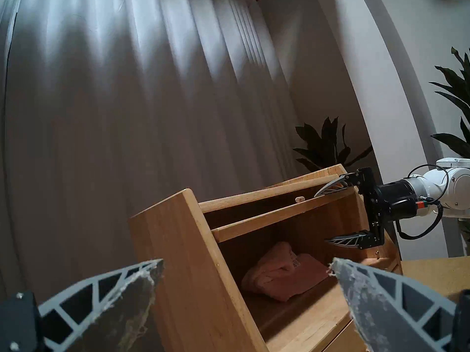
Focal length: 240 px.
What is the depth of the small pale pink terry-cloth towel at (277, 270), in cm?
46.2
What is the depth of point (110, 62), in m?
1.142
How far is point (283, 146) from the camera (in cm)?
186.3
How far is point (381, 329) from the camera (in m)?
0.074
